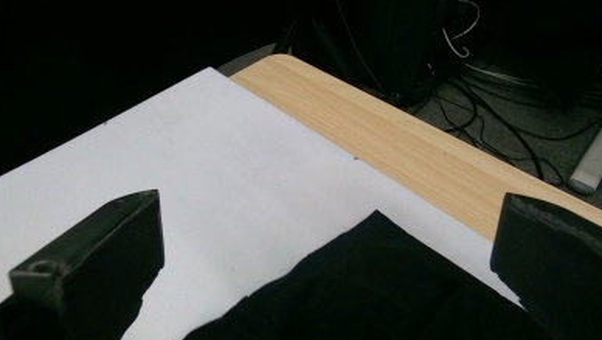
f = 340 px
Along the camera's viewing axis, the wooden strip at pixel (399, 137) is 317 mm out.
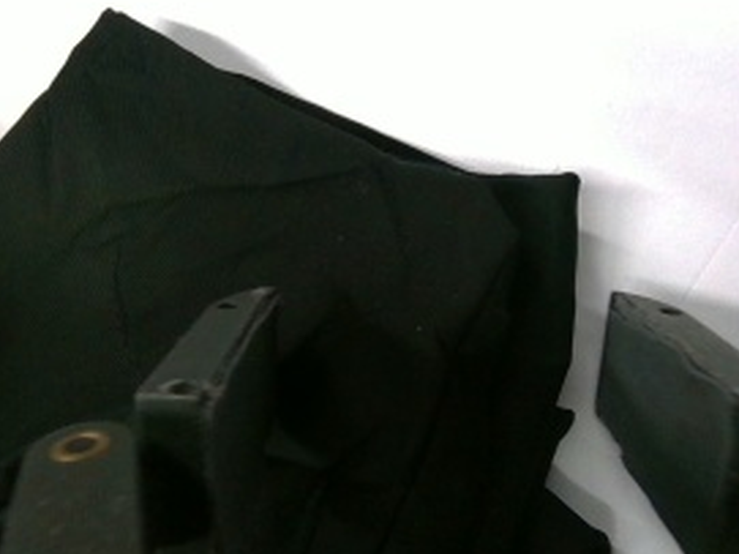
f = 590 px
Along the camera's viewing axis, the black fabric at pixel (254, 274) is 137 mm out.
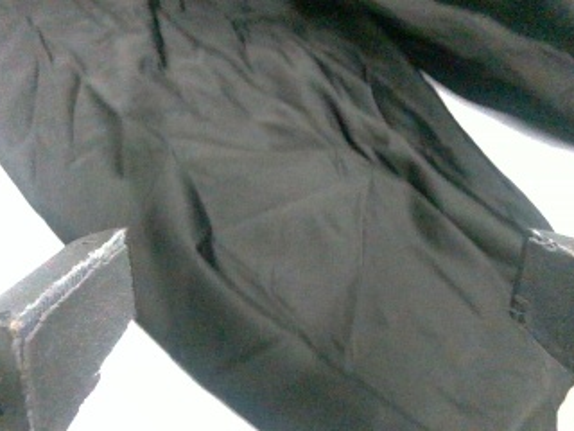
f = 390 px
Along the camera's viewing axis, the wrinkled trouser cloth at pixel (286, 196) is 165 mm out.
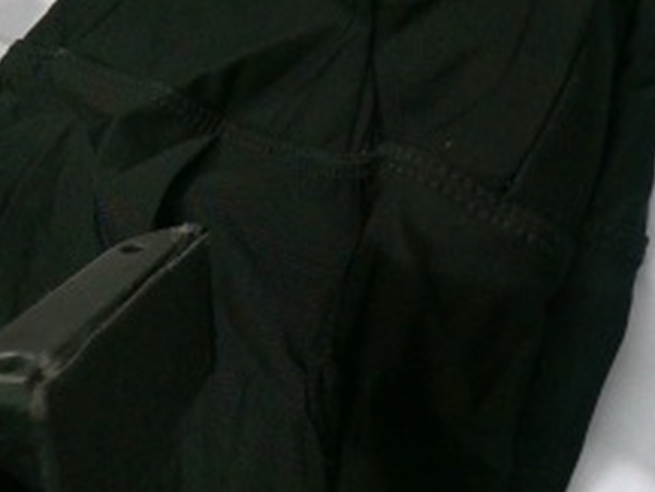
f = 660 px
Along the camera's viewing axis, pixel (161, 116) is 173 mm out.
